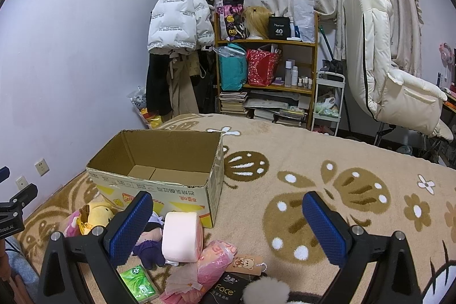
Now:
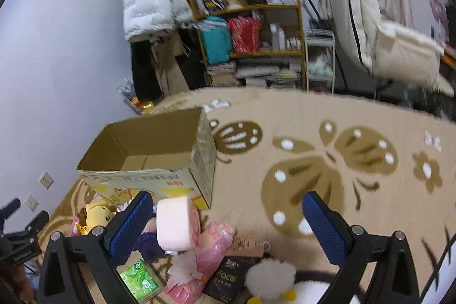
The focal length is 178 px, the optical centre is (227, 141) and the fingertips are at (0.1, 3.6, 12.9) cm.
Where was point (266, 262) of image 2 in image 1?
[264, 279]
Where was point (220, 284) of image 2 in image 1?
[217, 296]
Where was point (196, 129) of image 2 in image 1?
[214, 153]
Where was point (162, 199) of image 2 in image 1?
[170, 211]
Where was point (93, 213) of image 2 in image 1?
[96, 212]
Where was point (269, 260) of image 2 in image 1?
[268, 278]
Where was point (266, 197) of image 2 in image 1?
[267, 224]
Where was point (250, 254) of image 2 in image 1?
[249, 272]
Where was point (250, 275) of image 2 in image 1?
[248, 290]
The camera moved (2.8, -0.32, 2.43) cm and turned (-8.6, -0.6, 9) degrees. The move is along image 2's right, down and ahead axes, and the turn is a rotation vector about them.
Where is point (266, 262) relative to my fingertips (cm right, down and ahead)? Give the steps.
Same point in image 1: (264, 279)
Lens distortion: too large to triangulate
Depth by eye ≈ 16.8 cm
Right of the camera ≈ 4.5 cm
Down from the camera ≈ 14.1 cm
Offset = (right, down, depth) - fingertips = (4.5, 14.1, 16.8) - (0.1, 3.6, 12.9) = (4.4, 10.5, 3.9) cm
Between the fingers? no
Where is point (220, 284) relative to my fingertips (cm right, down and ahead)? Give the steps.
Same point in image 1: (217, 296)
Lens distortion: too large to triangulate
Depth by eye ≈ 16.6 cm
Right of the camera ≈ -0.9 cm
Down from the camera ≈ 17.6 cm
Offset = (right, down, depth) - fingertips = (-0.9, 17.6, 16.6) - (0.1, 3.6, 12.9) = (-1.0, 14.0, 3.7) cm
Between the fingers? no
